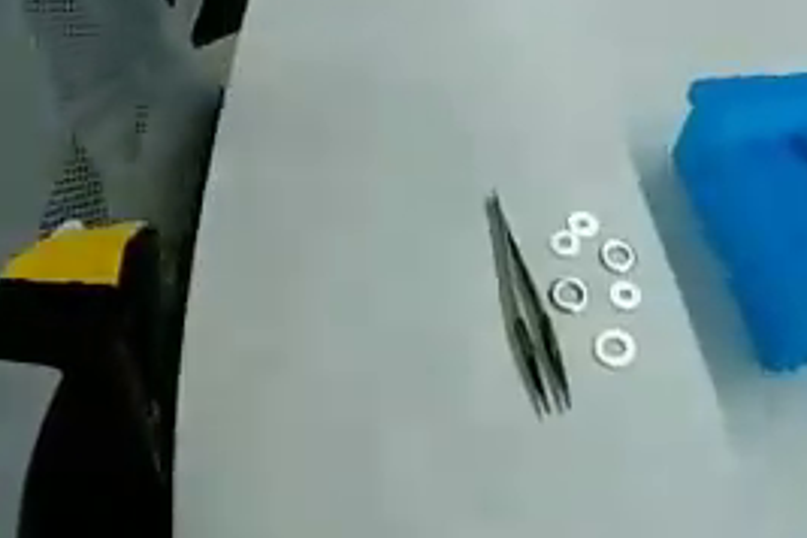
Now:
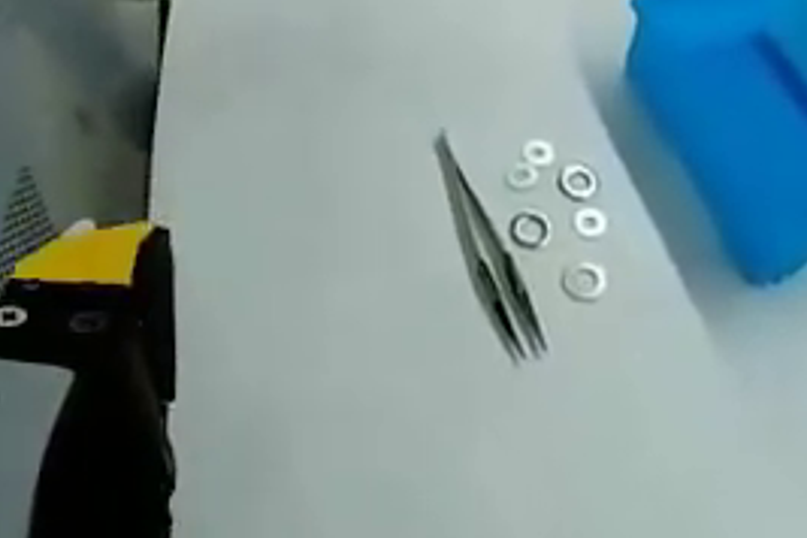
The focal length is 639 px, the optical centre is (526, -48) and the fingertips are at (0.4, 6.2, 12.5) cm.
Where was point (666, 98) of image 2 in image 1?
[708, 186]
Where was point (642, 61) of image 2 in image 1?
[689, 150]
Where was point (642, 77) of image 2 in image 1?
[687, 164]
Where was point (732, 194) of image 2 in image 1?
[760, 284]
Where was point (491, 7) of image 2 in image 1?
[549, 80]
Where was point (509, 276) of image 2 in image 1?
[544, 336]
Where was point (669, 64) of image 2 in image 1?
[714, 155]
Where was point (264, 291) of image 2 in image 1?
[306, 324]
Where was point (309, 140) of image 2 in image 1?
[364, 186]
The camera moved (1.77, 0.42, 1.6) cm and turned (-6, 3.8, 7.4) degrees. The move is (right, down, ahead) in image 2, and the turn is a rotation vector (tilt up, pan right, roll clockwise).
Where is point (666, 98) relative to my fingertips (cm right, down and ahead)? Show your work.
In image 1: (708, 186)
Lens distortion: too large to triangulate
Depth: about 31.5 cm
Right of the camera: about 7.2 cm
Down from the camera: about 7.5 cm
From the fingertips = (right, down, depth) - fingertips = (7.2, 7.5, 31.5) - (0.4, 6.2, 12.5) = (6.8, 1.3, 19.0) cm
Between the fingers? no
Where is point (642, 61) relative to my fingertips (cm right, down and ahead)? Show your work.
In image 1: (689, 150)
Lens distortion: too large to triangulate
Depth: about 33.7 cm
Right of the camera: about 6.2 cm
Down from the camera: about 5.9 cm
From the fingertips = (right, down, depth) - fingertips = (6.2, 5.9, 33.7) - (0.4, 6.2, 12.5) = (5.8, -0.3, 21.2) cm
Between the fingers? no
